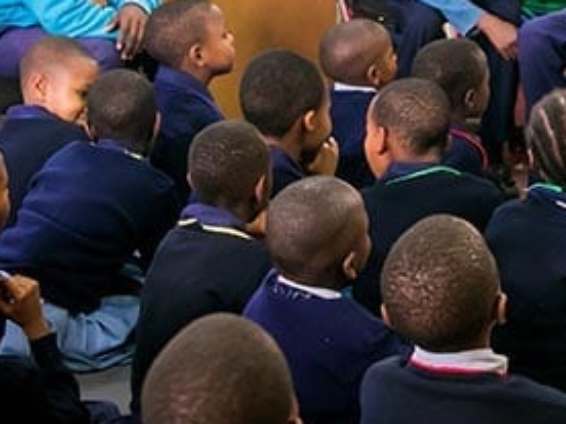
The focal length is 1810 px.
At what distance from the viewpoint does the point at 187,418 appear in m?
2.15

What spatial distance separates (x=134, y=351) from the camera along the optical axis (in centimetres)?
374

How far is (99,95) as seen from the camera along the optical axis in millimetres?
4019

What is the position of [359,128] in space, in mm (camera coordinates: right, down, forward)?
(198, -216, 4653)

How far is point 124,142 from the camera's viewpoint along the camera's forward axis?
3.99 metres

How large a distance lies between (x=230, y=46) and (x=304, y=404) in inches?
80.8

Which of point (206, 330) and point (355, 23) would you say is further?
point (355, 23)

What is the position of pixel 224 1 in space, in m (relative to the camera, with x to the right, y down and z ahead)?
(-0.20, -0.71, 6.08)

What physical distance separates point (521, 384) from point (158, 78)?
2.43m

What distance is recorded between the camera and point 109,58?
5128 millimetres

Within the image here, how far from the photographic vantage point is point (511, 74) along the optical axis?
5.85 m

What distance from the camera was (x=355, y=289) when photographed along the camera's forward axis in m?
3.77

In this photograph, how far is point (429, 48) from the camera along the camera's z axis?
4491mm

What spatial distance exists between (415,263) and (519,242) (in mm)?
714

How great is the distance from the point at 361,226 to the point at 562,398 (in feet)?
1.89

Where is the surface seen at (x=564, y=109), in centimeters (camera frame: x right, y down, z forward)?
(55, -20, 349)

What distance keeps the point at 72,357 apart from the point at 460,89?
47.8 inches

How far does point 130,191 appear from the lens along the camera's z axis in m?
3.84

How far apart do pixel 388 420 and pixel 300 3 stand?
3841 mm
